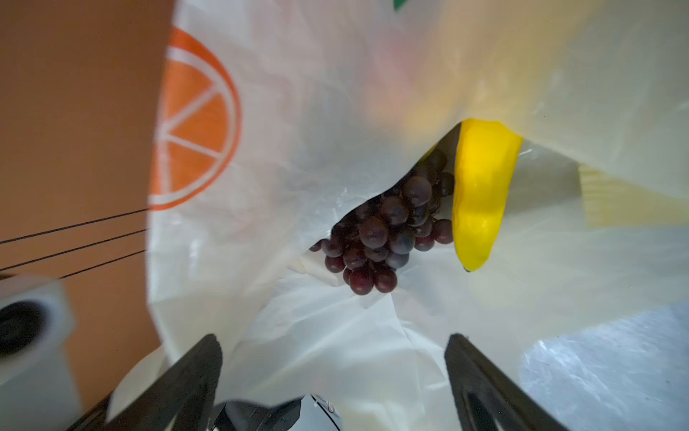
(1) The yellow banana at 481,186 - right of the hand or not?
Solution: Yes
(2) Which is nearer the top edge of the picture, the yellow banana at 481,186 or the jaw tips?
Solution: The yellow banana at 481,186
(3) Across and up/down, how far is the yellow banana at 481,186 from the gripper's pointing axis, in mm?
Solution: 75 mm right / 42 mm up
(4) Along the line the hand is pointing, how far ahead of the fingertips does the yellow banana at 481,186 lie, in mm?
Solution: 57 mm
